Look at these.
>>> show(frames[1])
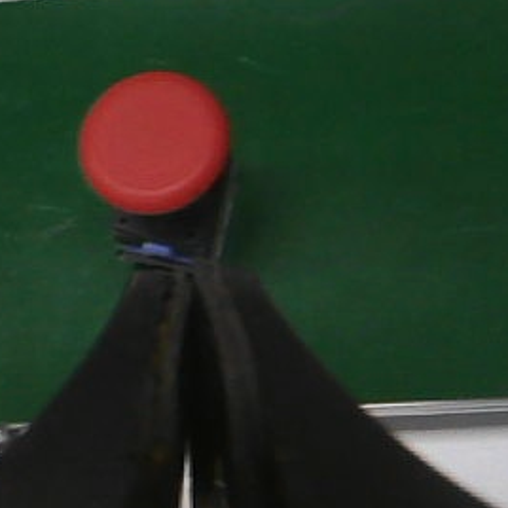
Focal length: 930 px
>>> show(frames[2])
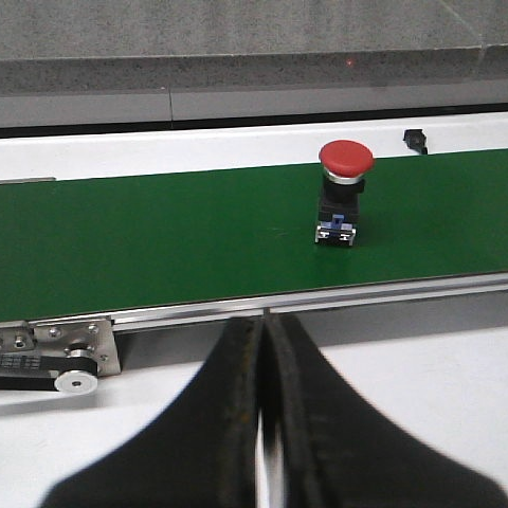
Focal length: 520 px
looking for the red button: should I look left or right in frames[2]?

right

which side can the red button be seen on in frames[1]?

left

